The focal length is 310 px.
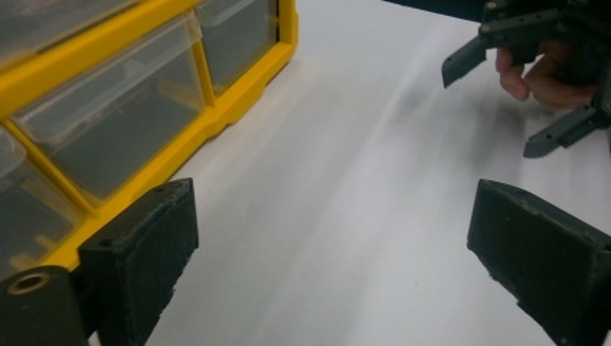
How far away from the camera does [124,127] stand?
194 mm

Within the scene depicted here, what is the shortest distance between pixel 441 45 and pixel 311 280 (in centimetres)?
33.5

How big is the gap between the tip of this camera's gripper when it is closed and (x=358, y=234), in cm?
12.0

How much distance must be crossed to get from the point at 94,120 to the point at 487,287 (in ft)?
0.855

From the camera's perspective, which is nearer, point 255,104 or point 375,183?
point 375,183

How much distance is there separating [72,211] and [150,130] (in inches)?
2.68

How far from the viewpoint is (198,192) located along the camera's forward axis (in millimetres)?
241

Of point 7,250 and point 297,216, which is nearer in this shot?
point 7,250

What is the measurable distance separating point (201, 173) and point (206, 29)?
0.108 meters

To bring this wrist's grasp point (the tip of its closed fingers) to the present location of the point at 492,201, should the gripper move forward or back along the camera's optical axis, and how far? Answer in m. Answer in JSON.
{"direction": "back", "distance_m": 0.029}

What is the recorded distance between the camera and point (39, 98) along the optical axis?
142 mm

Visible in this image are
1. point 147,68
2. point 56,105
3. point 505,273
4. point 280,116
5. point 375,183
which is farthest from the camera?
point 280,116

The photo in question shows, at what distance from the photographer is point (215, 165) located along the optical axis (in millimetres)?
258

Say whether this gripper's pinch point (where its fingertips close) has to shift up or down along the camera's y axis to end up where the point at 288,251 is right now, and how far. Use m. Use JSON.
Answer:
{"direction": "down", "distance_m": 0.046}

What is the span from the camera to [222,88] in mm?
273

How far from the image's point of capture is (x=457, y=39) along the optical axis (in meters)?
0.394

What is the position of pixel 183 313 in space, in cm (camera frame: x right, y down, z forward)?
(-7.3, 8.4, 18.7)

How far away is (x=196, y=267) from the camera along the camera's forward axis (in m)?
0.205

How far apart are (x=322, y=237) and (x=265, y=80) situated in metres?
0.170

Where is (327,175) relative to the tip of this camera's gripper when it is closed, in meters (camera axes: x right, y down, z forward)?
(0.008, -0.006, 0.143)

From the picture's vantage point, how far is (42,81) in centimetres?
14.0

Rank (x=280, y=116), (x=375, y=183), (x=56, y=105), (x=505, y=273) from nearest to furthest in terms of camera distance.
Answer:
1. (x=505, y=273)
2. (x=56, y=105)
3. (x=375, y=183)
4. (x=280, y=116)

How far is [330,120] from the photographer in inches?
11.68

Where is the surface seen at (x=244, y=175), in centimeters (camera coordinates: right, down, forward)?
(-5.0, 0.2, 25.3)

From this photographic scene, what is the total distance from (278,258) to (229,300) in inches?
1.57

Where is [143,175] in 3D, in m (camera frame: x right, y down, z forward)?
(-0.115, 0.001, 0.220)
